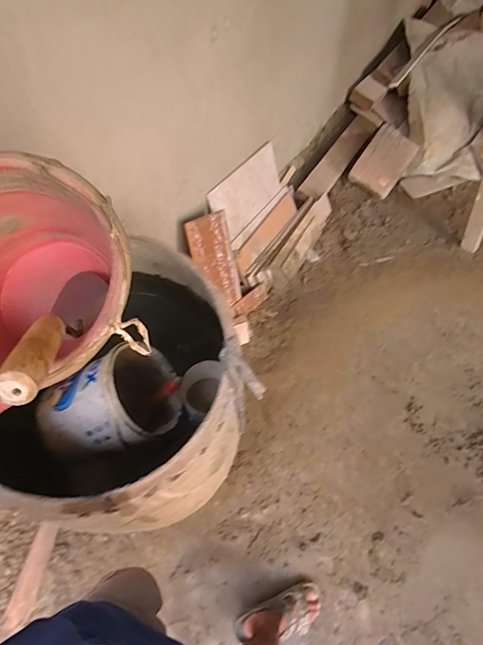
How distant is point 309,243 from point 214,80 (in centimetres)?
80.0

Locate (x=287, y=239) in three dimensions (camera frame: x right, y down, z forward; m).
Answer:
(0.186, -0.338, 1.650)

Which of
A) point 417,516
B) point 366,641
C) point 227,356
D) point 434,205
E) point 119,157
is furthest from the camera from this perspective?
point 434,205

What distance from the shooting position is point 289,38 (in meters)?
1.320

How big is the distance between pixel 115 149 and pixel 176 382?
24.34 inches

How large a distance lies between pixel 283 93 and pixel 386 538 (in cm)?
156.8

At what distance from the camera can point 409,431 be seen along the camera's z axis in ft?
4.817

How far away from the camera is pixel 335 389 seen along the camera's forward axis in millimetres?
1436

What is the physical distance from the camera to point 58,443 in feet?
2.343

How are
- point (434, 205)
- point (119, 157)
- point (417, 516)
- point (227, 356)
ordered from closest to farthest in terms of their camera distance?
point (227, 356) → point (119, 157) → point (417, 516) → point (434, 205)

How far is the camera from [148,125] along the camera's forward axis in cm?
102.3

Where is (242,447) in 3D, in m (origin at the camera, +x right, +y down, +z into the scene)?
(0.003, 0.399, 1.291)

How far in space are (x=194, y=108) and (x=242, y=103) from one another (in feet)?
0.745

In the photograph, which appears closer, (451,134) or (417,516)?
(417,516)

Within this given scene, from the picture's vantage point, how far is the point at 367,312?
61.47 inches

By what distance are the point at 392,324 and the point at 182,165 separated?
971 mm

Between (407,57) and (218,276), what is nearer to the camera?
(218,276)

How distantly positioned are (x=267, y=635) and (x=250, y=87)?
1.527m

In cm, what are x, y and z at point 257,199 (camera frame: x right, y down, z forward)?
(6.4, -48.9, 161.4)

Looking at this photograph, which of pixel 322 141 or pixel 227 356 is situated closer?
pixel 227 356

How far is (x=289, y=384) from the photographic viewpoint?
4.581 ft

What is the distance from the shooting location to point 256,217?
161.6cm

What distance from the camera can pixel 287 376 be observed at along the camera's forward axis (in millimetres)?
1409
